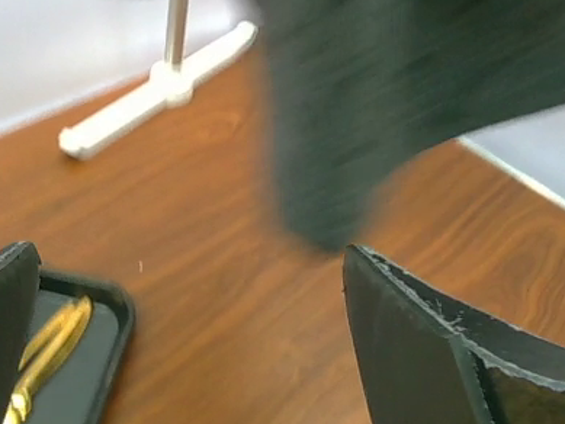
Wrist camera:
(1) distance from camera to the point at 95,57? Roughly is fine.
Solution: 71 centimeters
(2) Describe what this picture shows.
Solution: A gripper's dark fingers frame a brown wooden surface with a dark tray holding something yellow, a white stand base with a metal pole, and a blurry dark shape in front.
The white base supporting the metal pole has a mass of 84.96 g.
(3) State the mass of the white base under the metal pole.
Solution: The white base has a mass of 84.96 g.
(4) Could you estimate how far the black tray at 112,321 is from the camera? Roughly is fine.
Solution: 51 centimeters
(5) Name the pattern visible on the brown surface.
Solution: Wood grain
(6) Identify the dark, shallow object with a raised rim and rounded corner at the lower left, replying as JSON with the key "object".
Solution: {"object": "tray"}
